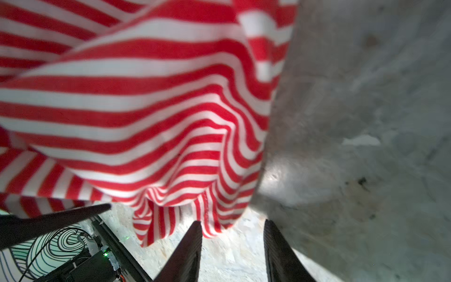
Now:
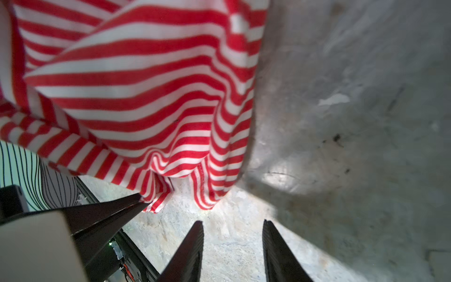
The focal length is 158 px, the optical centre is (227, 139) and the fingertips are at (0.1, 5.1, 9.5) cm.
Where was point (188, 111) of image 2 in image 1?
[192, 140]
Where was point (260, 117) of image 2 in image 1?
[273, 148]
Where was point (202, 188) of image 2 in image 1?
[206, 216]
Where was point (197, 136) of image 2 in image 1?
[202, 165]
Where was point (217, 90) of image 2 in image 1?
[227, 120]
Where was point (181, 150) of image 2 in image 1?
[183, 180]
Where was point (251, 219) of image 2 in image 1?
[259, 249]
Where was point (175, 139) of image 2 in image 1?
[175, 170]
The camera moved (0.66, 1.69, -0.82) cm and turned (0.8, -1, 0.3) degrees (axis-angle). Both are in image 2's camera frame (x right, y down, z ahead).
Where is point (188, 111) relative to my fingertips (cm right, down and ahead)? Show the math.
In image 1: (192, 140)
Lens distortion: small
Corrected for the turn = (192, 140) rotated by (-0.8, 1, -0.3) degrees = (195, 142)
Shift in y = 142 - 111 = 31 px
Pixels from centre = 142 - 139 = 3 px
Depth = (focal length * move down - pixels from centre * move ahead) / shift = (158 * 1.69 - 3 * (-0.82)) / 31 = (267.02 - (-2.46)) / 31 = 269.48 / 31 = 8.7 cm
Right of the camera = (x - centre x) * depth / focal length = (188 - 227) * 8.7 / 158 = -2.1 cm
Down from the camera = (y - centre y) * depth / focal length = (111 - 139) * 8.7 / 158 = -1.5 cm
Offset = (right, down, depth) - fingertips = (-2.1, -1.5, 8.7) - (0.1, 5.1, 9.5) = (-2.2, -6.6, -0.8) cm
Between the fingers? no
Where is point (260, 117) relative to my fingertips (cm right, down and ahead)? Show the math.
In image 1: (273, 148)
Lens distortion: small
Corrected for the turn = (273, 148) rotated by (-0.8, 1, -0.3) degrees = (276, 150)
Shift in y = 150 - 117 = 33 px
Pixels from centre = 150 - 139 = 11 px
Depth = (focal length * move down - pixels from centre * move ahead) / shift = (158 * 1.69 - 11 * (-0.82)) / 33 = (267.02 - (-9.02)) / 33 = 276.04 / 33 = 8.4 cm
Right of the camera = (x - centre x) * depth / focal length = (260 - 227) * 8.4 / 158 = 1.8 cm
Down from the camera = (y - centre y) * depth / focal length = (117 - 139) * 8.4 / 158 = -1.2 cm
Offset = (right, down, depth) - fingertips = (1.8, -1.2, 8.4) - (0.1, 5.1, 9.5) = (1.7, -6.3, -1.1) cm
Between the fingers? no
